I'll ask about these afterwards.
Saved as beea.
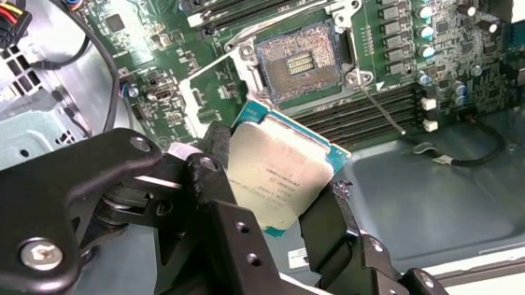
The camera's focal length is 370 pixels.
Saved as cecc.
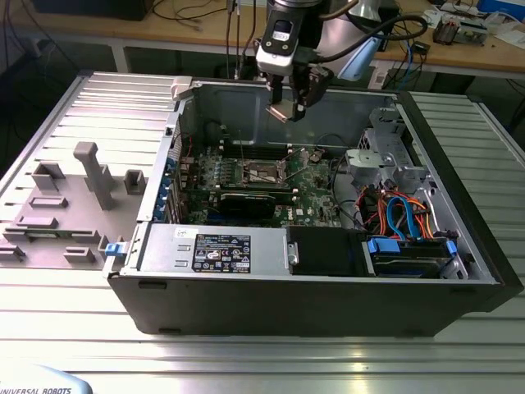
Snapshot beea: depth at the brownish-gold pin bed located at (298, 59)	0.281 meters
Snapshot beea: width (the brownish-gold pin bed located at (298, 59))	0.056 meters
